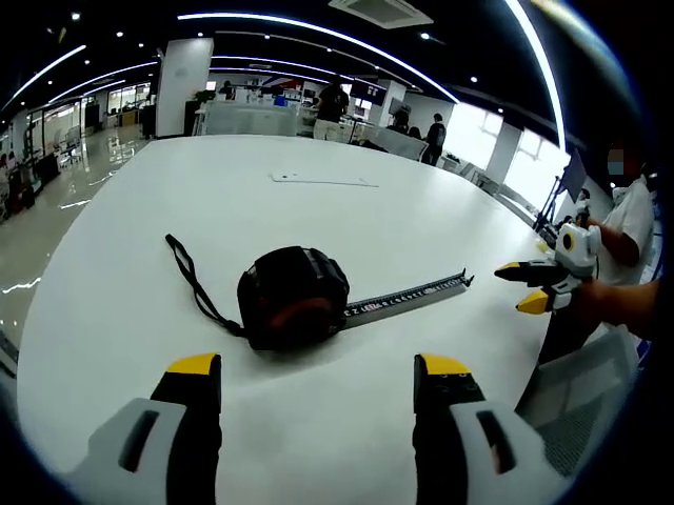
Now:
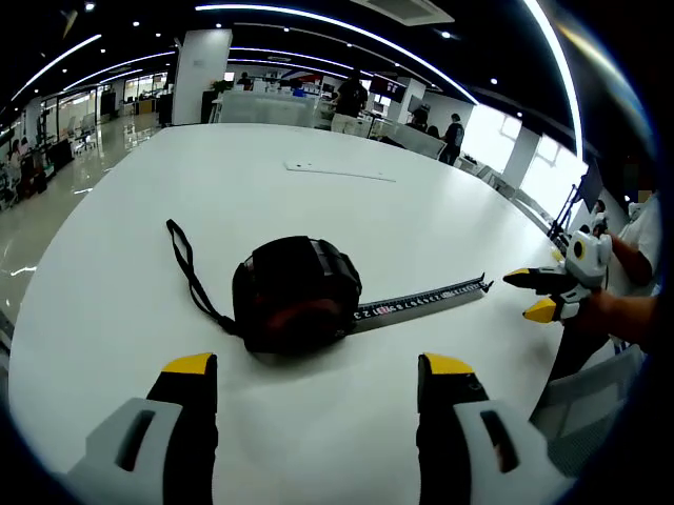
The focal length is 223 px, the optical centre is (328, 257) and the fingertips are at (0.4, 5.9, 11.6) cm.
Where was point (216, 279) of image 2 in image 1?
[221, 287]
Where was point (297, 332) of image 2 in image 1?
[295, 330]
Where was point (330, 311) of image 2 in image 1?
[324, 309]
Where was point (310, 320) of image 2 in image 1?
[306, 318]
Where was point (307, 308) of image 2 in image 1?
[303, 307]
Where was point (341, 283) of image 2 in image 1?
[331, 284]
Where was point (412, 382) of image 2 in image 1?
[407, 381]
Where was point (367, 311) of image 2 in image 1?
[355, 309]
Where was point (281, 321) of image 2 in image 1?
[282, 320]
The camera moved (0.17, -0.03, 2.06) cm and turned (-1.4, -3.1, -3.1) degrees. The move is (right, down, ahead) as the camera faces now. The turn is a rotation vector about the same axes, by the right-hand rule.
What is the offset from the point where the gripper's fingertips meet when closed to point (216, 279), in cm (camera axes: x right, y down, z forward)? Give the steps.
In image 1: (221, 287)
Lens distortion: too large to triangulate
Estimated depth ≈ 19.3 cm
Right of the camera ≈ -10.7 cm
Down from the camera ≈ 2.1 cm
Offset = (right, down, depth) − fingertips = (-10.7, 2.1, 19.3) − (0.4, 5.9, 11.6) = (-11.1, -3.8, 7.7) cm
Between the fingers? no
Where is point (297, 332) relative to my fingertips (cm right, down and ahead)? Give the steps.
In image 1: (295, 330)
Lens distortion: small
With the camera's turn undone = (295, 330) rotated by (1.4, 3.1, 3.1) degrees = (304, 322)
Parallax in y = 322 − 332 = -10 px
Pixels from centre = 322 − 257 = 65 px
Depth = (focal length × move down − pixels from centre × move ahead) ÷ parallax = (223 × (-0.03) − 65 × 2.06) ÷ (-10) = (-6.69 − 133.9) ÷ (-10) = -140.59 ÷ (-10) = 14.1 cm
Right of the camera ≈ -2.0 cm
Down from the camera ≈ 5.0 cm
Offset = (right, down, depth) − fingertips = (-2.0, 5.0, 14.1) − (0.4, 5.9, 11.6) = (-2.4, -0.9, 2.5) cm
Between the fingers? no
